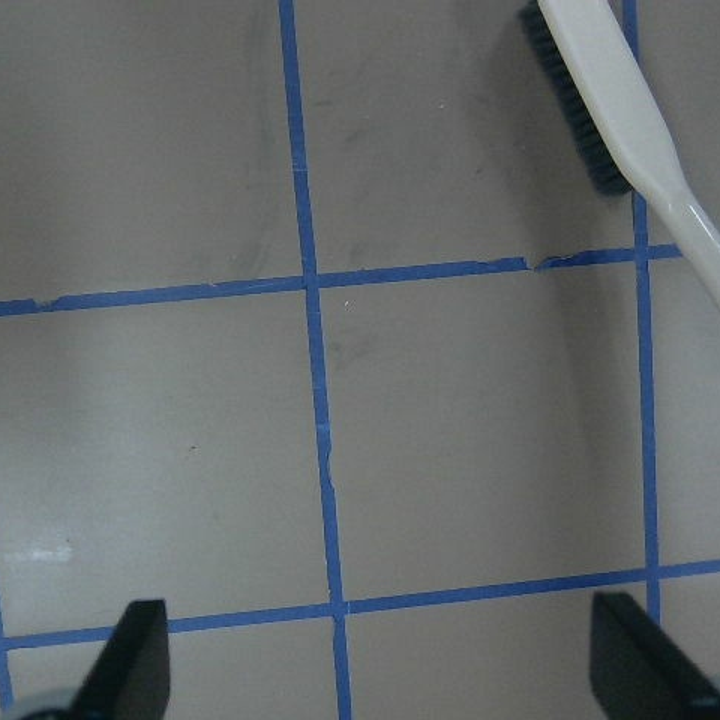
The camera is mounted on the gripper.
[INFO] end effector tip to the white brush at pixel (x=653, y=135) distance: 39 centimeters.
